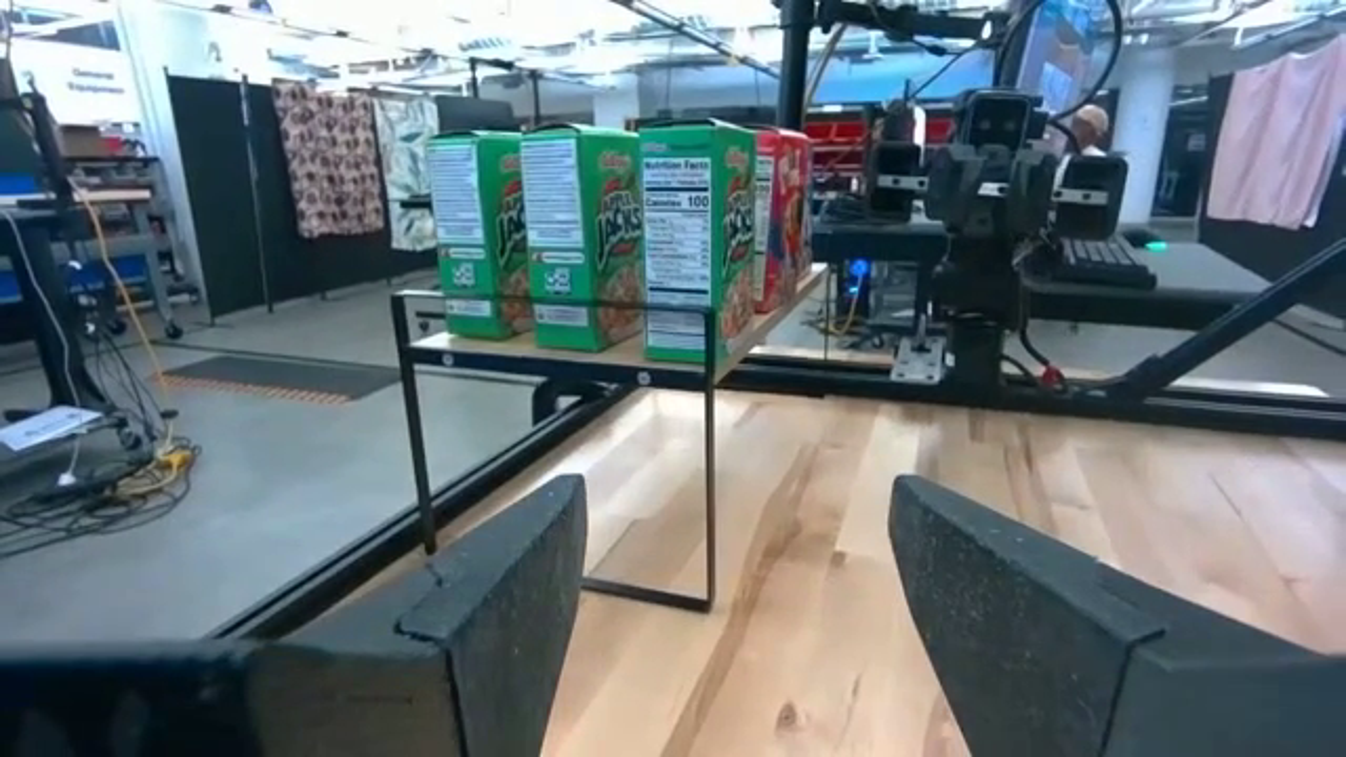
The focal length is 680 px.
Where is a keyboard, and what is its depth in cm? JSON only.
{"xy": [1100, 263], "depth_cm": 99.3}
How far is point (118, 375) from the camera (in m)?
3.236
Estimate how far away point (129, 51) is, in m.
4.349
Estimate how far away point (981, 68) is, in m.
1.204
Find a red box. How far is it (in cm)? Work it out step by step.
Location: (783, 251)
Edge pixels: (782, 131), (782, 301)
Size in pixels = 301 − 131 = 170 px
True size ≈ 12.0 cm
Distance from the camera = focal length × true size / size in pixels = 680 × 12.0 / 170 = 48.0 cm
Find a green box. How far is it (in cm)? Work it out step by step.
Location: (581, 188)
Edge pixels: (579, 128), (590, 350)
Size in pixels = √((590 − 579)² + (350 − 128)²) = 222 px
True size ≈ 12.0 cm
Distance from the camera = focal length × true size / size in pixels = 680 × 12.0 / 222 = 36.8 cm
